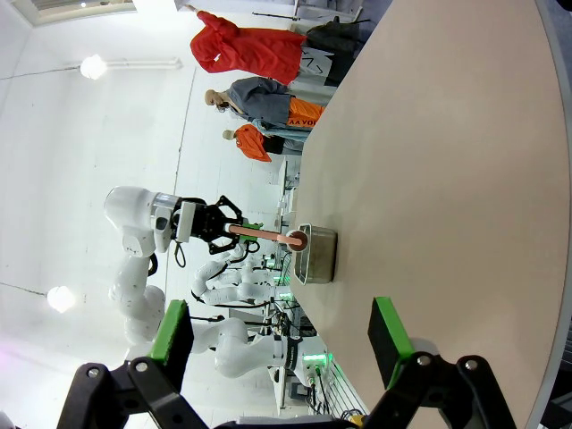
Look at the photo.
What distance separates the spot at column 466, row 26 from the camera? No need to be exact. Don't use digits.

Nine inches.

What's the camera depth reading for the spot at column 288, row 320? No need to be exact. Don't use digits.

Eighty-eight inches.

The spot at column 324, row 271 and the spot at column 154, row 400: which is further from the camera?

The spot at column 324, row 271.

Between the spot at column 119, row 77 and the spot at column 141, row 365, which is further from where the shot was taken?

The spot at column 119, row 77.

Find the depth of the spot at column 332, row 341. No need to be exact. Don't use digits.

Twenty-three inches.

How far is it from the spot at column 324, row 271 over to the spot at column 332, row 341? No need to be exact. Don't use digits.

Five inches.

